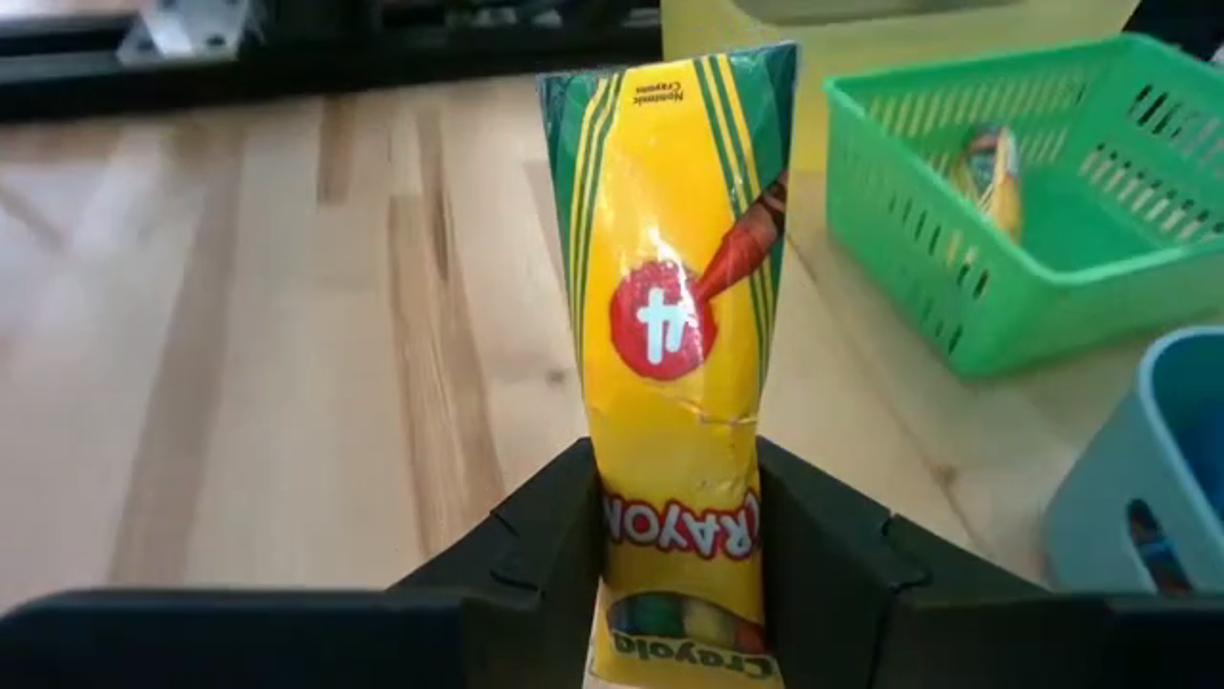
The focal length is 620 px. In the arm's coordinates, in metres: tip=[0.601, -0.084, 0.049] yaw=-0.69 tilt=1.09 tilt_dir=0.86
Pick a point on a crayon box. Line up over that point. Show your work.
Crayon box: at (674, 328)
Spot straight below the gripper: (674, 458)
Error right in the image ≈ -0.004 m
Error up in the image ≈ -0.003 m
Image right, in the arm's axes = (cos(yaw), sin(yaw)) = (cos(-0.69), sin(-0.69)) = (0.771, -0.637)
Image up, in the arm's axes = (-sin(yaw), cos(yaw)) = (0.637, 0.771)
Move = error right * image right + error up * image up = -0.004 * (0.771, -0.637) + (-0.003) * (0.637, 0.771) = (-0.005, 0.000) m
Target = tip + move = (0.601, -0.084) + (-0.005, 0.000) = (0.596, -0.084) m
Distance to move = sqrt((-0.005)^2 + 0.000^2) = 0.005 m
Lined up to begin with (within 0.02 m)? 0.005 < 0.02, so yes
